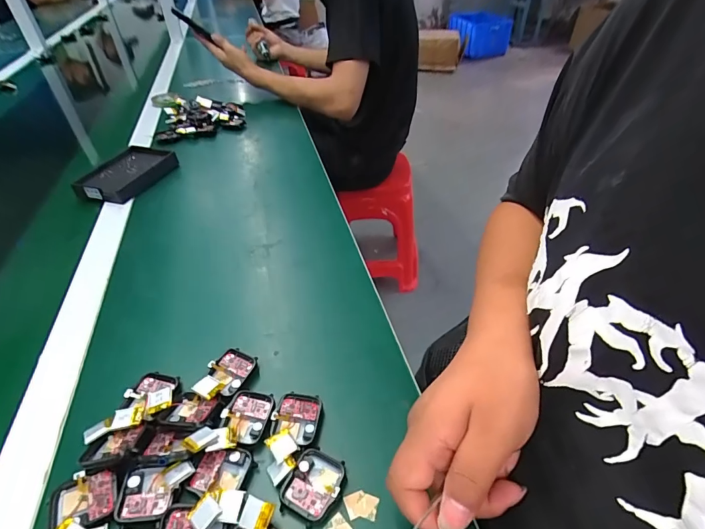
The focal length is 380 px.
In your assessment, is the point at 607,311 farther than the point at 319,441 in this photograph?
No

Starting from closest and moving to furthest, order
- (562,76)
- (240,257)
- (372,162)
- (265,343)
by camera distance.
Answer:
1. (562,76)
2. (265,343)
3. (240,257)
4. (372,162)

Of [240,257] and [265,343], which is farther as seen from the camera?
[240,257]

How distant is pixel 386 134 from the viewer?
1.08 metres

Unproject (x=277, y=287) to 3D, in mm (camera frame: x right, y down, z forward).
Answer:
(-88, 28, 451)

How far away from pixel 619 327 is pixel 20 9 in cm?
182.2

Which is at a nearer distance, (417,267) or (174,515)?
(174,515)

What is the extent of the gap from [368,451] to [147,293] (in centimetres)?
30.2

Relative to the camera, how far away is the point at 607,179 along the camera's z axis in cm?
22.7

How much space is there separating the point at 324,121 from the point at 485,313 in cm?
84.9

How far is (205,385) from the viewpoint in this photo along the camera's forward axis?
32.9 centimetres

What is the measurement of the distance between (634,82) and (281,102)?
0.79m

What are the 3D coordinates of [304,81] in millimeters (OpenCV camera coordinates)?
(-104, -398, 837)

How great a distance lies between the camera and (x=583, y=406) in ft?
0.78

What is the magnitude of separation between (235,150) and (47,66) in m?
1.09

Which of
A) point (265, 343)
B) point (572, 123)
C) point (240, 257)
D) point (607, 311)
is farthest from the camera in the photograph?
point (240, 257)

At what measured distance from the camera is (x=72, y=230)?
55.7 cm

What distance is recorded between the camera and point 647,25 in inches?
8.84

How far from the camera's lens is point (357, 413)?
0.32m

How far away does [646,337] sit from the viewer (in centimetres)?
19.4

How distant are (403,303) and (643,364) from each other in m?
1.24

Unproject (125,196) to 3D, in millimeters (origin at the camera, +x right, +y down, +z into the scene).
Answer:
(-338, -101, 575)

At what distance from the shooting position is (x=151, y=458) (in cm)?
28.0
